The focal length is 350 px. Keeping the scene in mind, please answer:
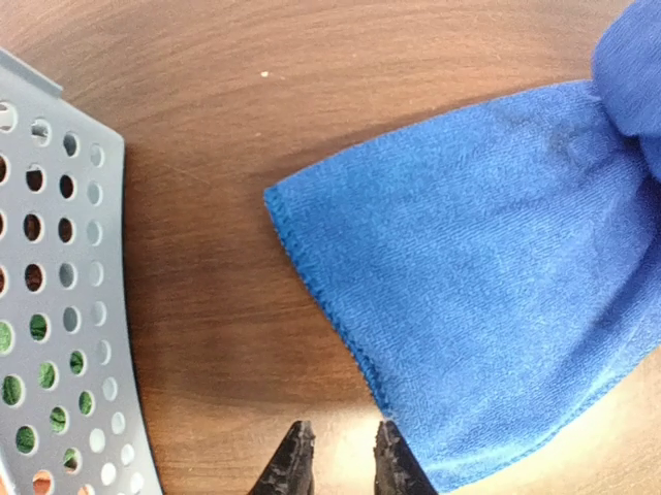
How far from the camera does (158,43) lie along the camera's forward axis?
130 millimetres

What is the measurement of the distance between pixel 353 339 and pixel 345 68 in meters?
0.11

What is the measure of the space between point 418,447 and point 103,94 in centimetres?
21.4

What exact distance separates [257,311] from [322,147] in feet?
0.22

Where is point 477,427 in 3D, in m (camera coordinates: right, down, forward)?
(0.055, 0.068, 0.120)

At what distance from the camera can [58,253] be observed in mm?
87

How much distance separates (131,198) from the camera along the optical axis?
0.13 meters

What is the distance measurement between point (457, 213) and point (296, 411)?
3.84 inches

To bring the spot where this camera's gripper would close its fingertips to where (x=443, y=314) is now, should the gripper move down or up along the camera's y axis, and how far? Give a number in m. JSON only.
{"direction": "up", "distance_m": 0.033}

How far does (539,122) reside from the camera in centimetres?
11.7

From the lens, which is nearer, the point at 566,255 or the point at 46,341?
the point at 46,341

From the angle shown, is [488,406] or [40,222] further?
[488,406]

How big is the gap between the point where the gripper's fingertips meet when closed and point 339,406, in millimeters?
35

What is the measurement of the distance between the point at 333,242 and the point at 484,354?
0.233 ft

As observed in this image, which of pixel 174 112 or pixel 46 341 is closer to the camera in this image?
pixel 46 341

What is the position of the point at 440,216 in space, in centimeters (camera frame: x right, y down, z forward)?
(3.6, -1.5, 12.0)

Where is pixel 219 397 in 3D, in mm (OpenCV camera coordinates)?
(-49, 57, 129)

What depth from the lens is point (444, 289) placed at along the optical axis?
0.396 ft

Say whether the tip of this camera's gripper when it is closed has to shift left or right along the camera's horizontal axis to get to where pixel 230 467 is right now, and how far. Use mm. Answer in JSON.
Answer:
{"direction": "left", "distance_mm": 49}

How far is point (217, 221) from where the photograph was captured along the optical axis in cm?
12.9

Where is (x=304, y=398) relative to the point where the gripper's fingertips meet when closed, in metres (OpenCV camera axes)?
(-0.015, 0.002, 0.035)

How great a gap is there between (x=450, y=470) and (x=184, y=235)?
0.15 m

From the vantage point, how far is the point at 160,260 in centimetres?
13.0

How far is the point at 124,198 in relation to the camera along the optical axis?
130 mm

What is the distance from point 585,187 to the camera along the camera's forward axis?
0.382 ft
